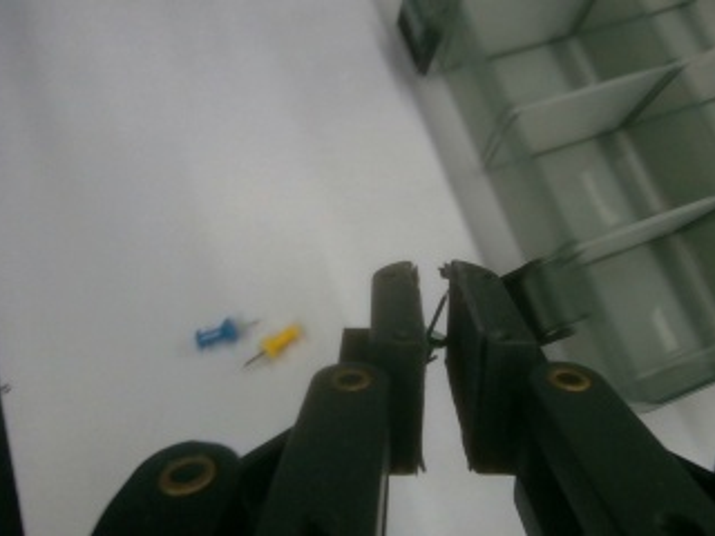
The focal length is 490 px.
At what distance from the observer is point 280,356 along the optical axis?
0.18 meters

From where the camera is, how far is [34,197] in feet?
0.63

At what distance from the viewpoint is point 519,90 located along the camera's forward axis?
0.659 feet

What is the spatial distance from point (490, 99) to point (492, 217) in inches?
1.83

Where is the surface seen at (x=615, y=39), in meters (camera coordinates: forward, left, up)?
(0.181, -0.100, 0.089)

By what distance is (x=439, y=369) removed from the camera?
173 millimetres

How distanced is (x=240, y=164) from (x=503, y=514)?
16.1 centimetres

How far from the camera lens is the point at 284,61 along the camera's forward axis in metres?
0.21

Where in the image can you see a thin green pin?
[432,320]

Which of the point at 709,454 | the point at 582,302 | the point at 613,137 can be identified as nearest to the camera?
the point at 582,302

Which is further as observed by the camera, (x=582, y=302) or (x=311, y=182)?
(x=311, y=182)

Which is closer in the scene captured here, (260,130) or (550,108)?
(550,108)

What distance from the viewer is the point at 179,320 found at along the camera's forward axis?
0.593 feet

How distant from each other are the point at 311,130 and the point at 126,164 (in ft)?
0.24

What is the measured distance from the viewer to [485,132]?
17.4cm

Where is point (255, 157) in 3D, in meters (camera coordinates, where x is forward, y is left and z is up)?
(0.196, 0.040, 0.044)

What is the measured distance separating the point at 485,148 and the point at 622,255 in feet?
0.22

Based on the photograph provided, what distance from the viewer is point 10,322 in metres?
0.18
